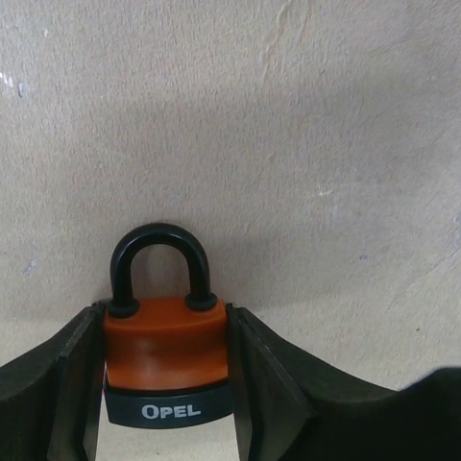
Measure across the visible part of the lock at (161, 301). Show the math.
Actual size ~ 7.1 cm
Edge pixels: (156, 223), (170, 428)
Size in pixels = sqrt((170 - 156)**2 + (428 - 223)**2) = 205 px
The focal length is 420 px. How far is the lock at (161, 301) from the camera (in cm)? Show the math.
Distance = focal length * actual size / size in pixels = 420 * 7.1 / 205 = 14.5 cm
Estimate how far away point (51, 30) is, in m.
0.11
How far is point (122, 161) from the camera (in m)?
0.13
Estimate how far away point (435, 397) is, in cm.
3.8
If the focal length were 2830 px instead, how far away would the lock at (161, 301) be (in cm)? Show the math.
Distance = focal length * actual size / size in pixels = 2830 * 7.1 / 205 = 98.0 cm
